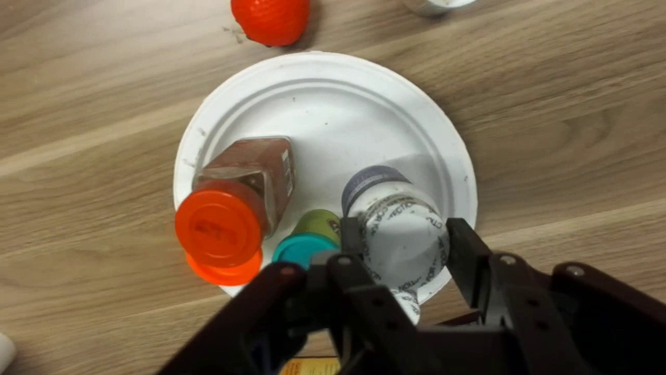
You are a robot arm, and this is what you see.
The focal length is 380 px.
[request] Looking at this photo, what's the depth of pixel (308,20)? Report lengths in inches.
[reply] roughly 9.7 in
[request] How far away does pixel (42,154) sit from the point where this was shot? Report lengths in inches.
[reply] roughly 11.7 in
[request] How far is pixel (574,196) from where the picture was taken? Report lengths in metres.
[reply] roughly 0.278 m
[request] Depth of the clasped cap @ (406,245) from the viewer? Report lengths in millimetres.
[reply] roughly 160 mm
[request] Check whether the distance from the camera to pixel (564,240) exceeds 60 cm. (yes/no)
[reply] no
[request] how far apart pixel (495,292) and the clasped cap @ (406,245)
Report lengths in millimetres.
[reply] roughly 53 mm
